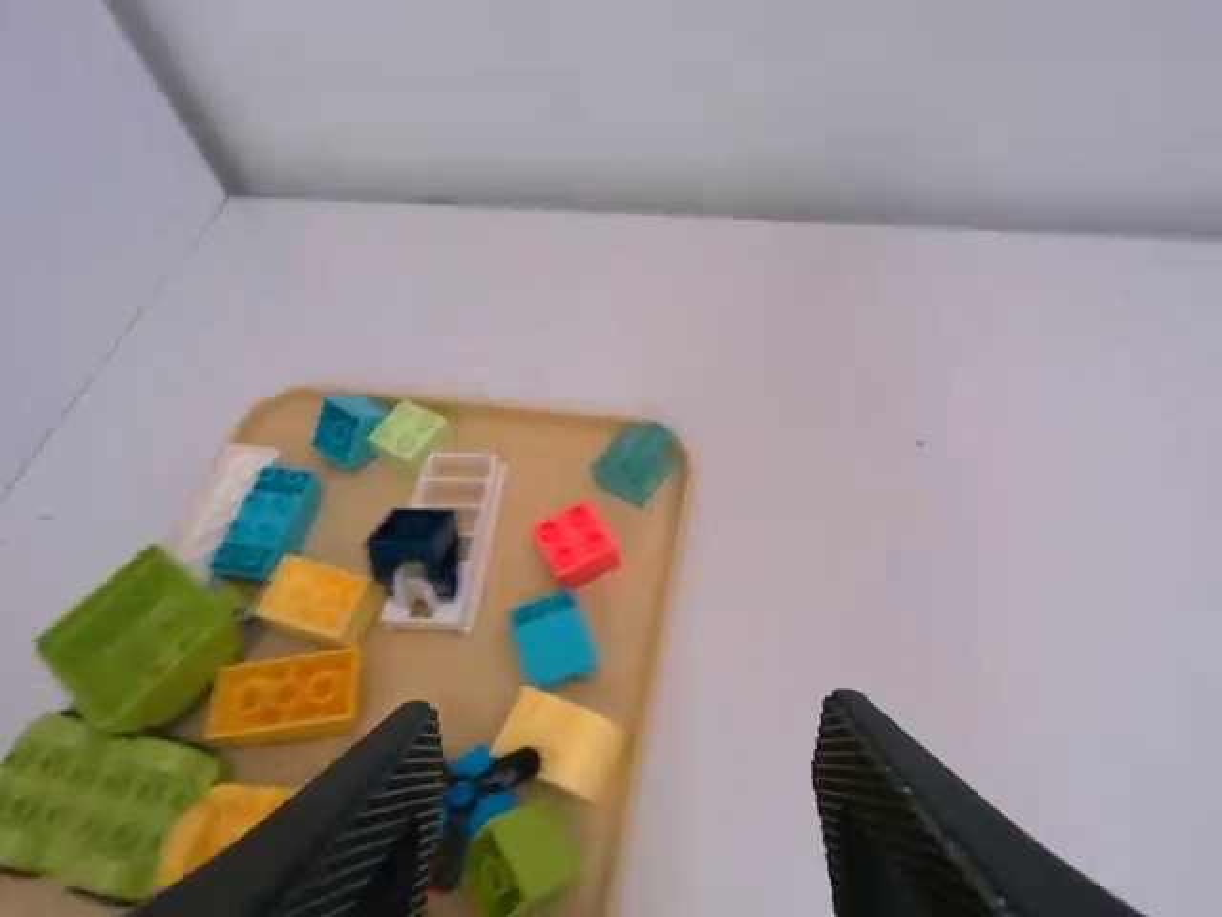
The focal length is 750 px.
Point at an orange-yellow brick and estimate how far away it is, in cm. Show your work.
Pixel: (283, 698)
Edges: (209, 711), (360, 688)
Size in pixels = √((360 - 209)² + (711 - 688)²) = 153 px
Actual size ≈ 6.7 cm
Depth = focal length × actual size / size in pixels = 750 × 6.7 / 153 = 32.8 cm
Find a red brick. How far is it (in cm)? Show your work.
Pixel: (577, 545)
Edges: (558, 510), (595, 578)
Size in pixels = √((595 - 558)² + (578 - 510)²) = 77 px
Actual size ≈ 3.7 cm
Depth = focal length × actual size / size in pixels = 750 × 3.7 / 77 = 36.0 cm
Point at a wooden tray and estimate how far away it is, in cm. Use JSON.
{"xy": [652, 640], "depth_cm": 34.5}
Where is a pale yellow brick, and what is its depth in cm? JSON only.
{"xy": [558, 742], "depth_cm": 30.4}
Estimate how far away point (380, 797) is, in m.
0.074
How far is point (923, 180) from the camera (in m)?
0.493
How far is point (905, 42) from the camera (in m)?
0.427
